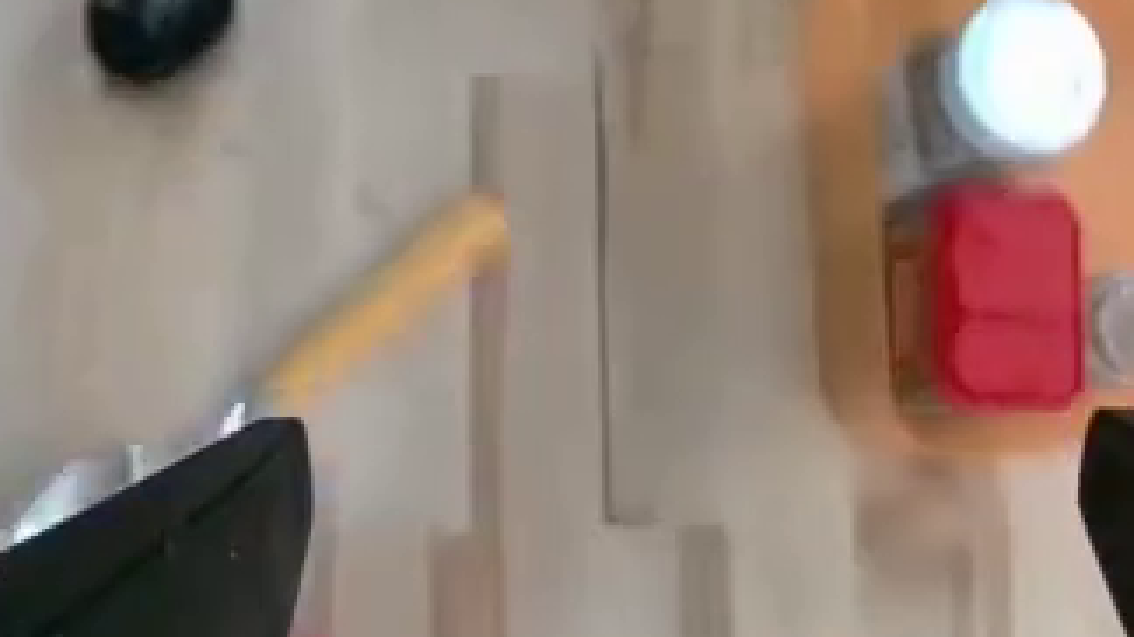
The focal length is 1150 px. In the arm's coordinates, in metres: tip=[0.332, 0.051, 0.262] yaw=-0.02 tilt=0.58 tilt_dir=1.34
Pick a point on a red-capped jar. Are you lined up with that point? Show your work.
Red-capped jar: at (1009, 313)
Spot straight below the gripper: (533, 503)
Gap right in the picture: about 0.131 m
Gap up in the picture: about 0.055 m
Picture right, in the arm's axes = (cos(yaw), sin(yaw)) = (cos(-0.02), sin(-0.02)) = (1.000, -0.020)
Picture up, in the arm's axes = (-sin(yaw), cos(yaw)) = (0.020, 1.000)
Move = gap right * picture right + gap up * picture up = 0.131 * (1.000, -0.020) + 0.055 * (0.020, 1.000) = (0.132, 0.052) m
Target = tip + move = (0.332, 0.051) + (0.132, 0.052) = (0.464, 0.103) m
Length of the move = sqrt(0.132^2 + 0.052^2) = 0.142 m
Lined up (within 0.02 m)? 0.142 >= 0.02, so no
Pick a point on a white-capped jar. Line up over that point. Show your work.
White-capped jar: at (1027, 71)
Spot straight below the gripper: (533, 503)
Gap right in the picture: about 0.127 m
Gap up in the picture: about 0.117 m
Picture right, in the arm's axes = (cos(yaw), sin(yaw)) = (cos(-0.02), sin(-0.02)) = (1.000, -0.020)
Picture up, in the arm's axes = (-sin(yaw), cos(yaw)) = (0.020, 1.000)
Move = gap right * picture right + gap up * picture up = 0.127 * (1.000, -0.020) + 0.117 * (0.020, 1.000) = (0.129, 0.114) m
Target = tip + move = (0.332, 0.051) + (0.129, 0.114) = (0.461, 0.165) m
Length of the move = sqrt(0.129^2 + 0.114^2) = 0.172 m
Lined up before moving (within 0.02 m)? 0.172 >= 0.02, so no
